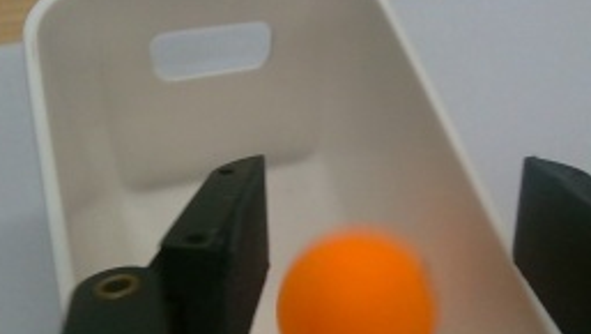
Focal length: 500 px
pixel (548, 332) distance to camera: 9 centimetres
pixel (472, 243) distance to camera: 13 centimetres
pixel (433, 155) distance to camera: 14 centimetres
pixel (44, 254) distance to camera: 21 centimetres
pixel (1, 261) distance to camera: 21 centimetres
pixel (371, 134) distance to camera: 18 centimetres
